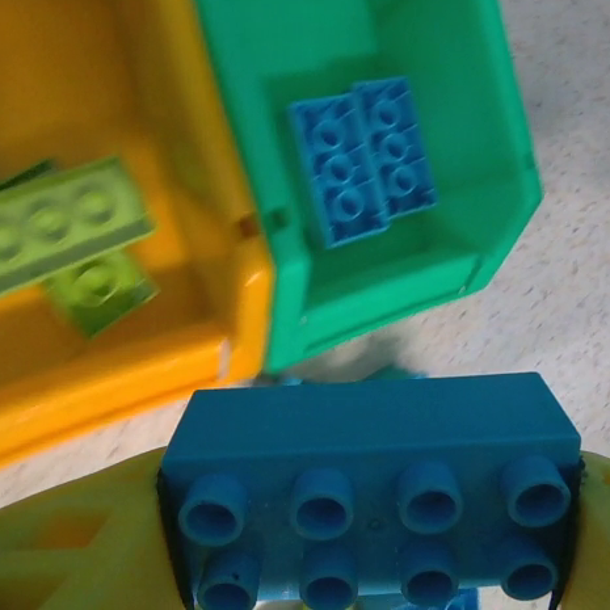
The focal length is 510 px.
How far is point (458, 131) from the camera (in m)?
0.23
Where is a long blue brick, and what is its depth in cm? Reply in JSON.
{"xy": [423, 488], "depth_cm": 7.4}
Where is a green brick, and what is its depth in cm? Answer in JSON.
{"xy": [15, 236], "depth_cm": 17.3}
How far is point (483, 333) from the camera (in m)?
0.30
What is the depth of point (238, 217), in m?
0.16
